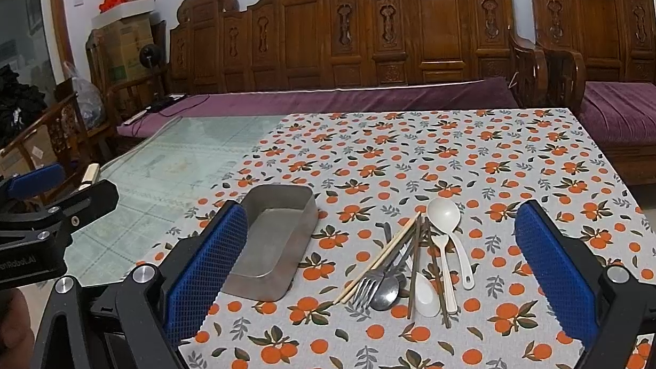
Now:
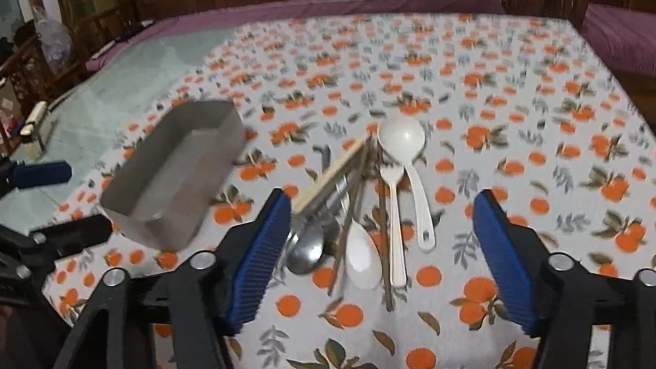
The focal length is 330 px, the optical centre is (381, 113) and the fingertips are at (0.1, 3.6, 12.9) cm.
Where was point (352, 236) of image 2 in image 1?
[418, 283]
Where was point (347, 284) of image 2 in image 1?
[416, 314]
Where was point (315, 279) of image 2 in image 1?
[393, 312]
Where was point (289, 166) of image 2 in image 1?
[359, 238]
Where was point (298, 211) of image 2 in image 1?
[373, 269]
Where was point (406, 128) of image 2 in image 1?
[446, 208]
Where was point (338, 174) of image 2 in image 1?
[399, 243]
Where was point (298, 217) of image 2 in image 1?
[375, 273]
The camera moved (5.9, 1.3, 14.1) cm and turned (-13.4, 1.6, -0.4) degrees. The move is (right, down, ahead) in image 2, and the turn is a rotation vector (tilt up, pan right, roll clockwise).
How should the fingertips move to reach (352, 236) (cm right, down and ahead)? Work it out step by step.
Same point in image 1: (418, 283)
Lens distortion: too large to triangulate
Depth ≈ 27.2 cm
Right of the camera ≈ -2.6 cm
Down from the camera ≈ 10.7 cm
Offset = (right, down, depth) − fingertips = (-2.6, 10.7, 27.2) − (0.1, 3.6, 12.9) = (-2.7, 7.1, 14.3) cm
Would closing now pinch that exact spot? no
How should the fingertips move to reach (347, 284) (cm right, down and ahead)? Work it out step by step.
Same point in image 1: (416, 314)
Lens distortion: too large to triangulate
Depth ≈ 24.9 cm
Right of the camera ≈ -2.9 cm
Down from the camera ≈ 14.4 cm
Offset = (right, down, depth) − fingertips = (-2.9, 14.4, 24.9) − (0.1, 3.6, 12.9) = (-3.0, 10.8, 12.0) cm
Would closing now pinch that exact spot? no
